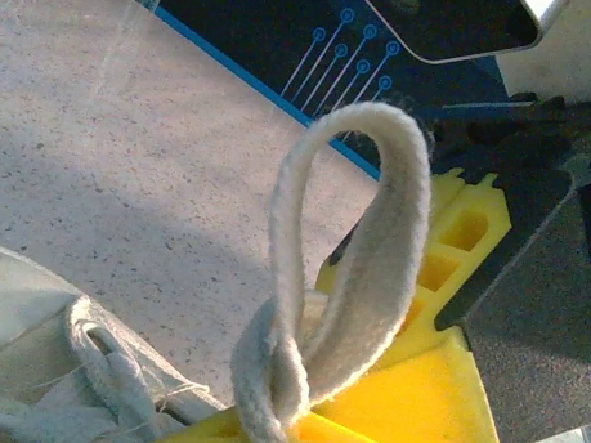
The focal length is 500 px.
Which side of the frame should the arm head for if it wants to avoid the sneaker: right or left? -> Right
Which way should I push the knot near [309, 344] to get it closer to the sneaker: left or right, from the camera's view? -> Left
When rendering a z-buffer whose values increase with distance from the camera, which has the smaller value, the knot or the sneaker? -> The knot
